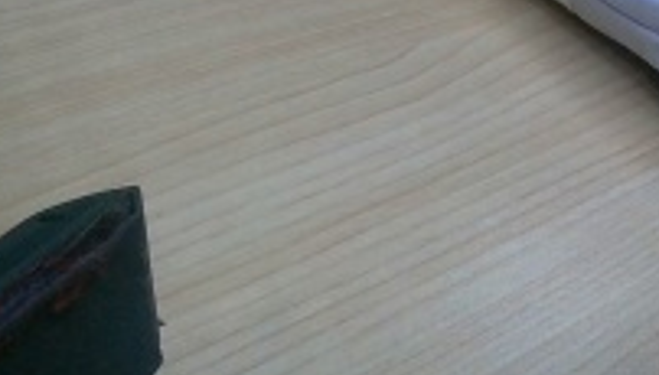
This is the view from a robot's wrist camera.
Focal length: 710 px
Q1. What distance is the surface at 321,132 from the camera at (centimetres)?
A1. I'd say 18.9cm.

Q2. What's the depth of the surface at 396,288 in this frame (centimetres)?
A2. Around 15.1cm.

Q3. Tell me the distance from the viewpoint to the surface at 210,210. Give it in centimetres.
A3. Maybe 17.3cm.

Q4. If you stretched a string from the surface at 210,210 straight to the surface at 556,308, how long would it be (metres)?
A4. Approximately 0.083m.

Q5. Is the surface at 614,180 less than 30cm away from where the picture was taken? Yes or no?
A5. Yes.

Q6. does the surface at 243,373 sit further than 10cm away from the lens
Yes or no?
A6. Yes.

